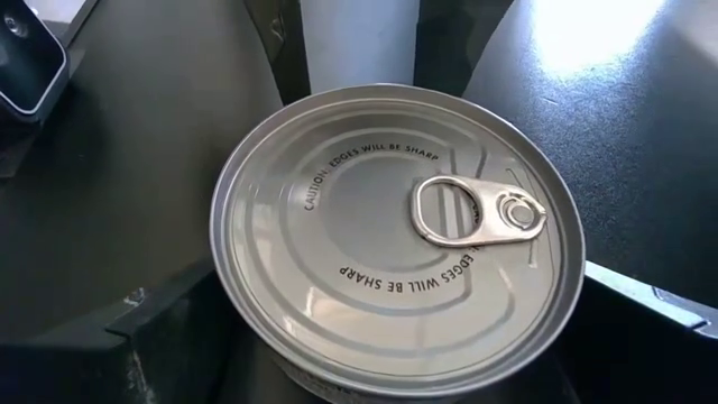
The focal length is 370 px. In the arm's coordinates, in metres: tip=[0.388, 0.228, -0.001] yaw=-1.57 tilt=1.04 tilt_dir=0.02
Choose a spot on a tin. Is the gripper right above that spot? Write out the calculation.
Tin: pixel (399, 235)
Going straight down, the gripper lands at: (394, 265)
Gap right in the picture: about 0.000 m
Gap up in the picture: about -0.006 m (measured in the arm's xy plane; from this camera angle, the point appears above the landing spot)
Picture right, in the arm's axes = (cos(yaw), sin(yaw)) = (cos(-1.57), sin(-1.57)) = (0.001, -1.000)
Picture up, in the arm's axes = (-sin(yaw), cos(yaw)) = (1.000, 0.001)
Move = gap right * picture right + gap up * picture up = 0.000 * (0.001, -1.000) + (-0.006) * (1.000, 0.001) = (-0.006, 0.000) m
Goal = tip + move = (0.388, 0.228) + (-0.006, 0.000) = (0.382, 0.228) m
Length of the move = sqrt((-0.006)^2 + 0.000^2) = 0.006 m
Lined up (within 0.02 m)? 0.006 < 0.02, so yes
